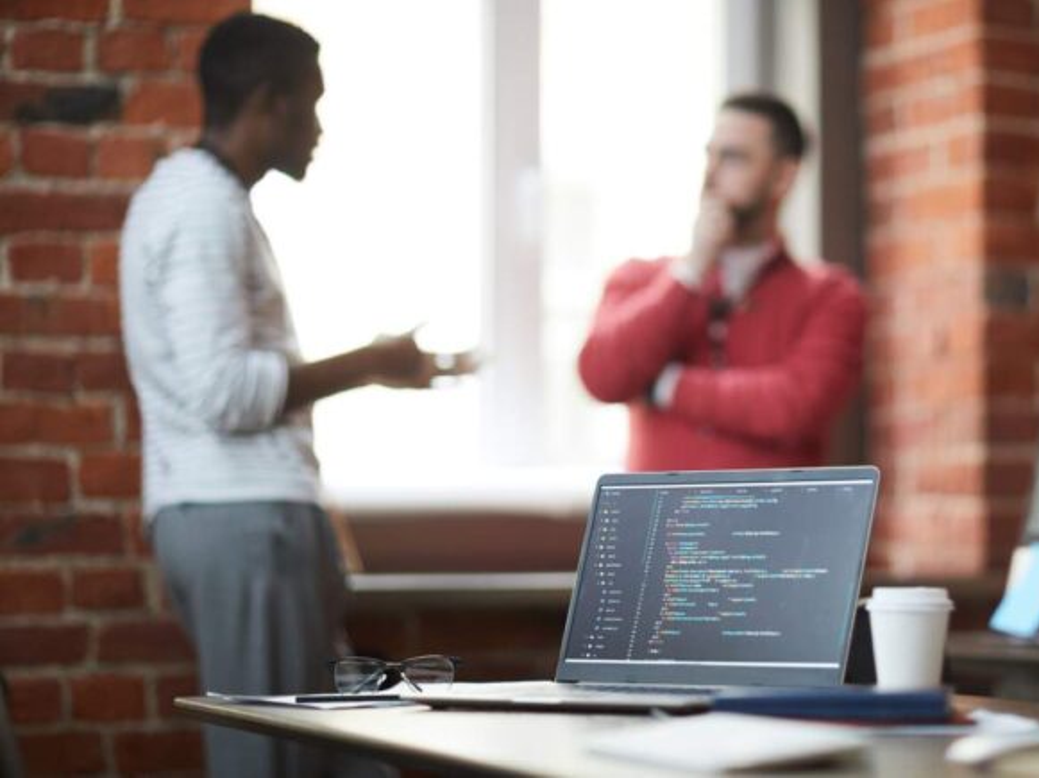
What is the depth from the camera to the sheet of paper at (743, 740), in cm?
239.6
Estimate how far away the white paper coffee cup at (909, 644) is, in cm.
290.7
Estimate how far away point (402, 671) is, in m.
3.05
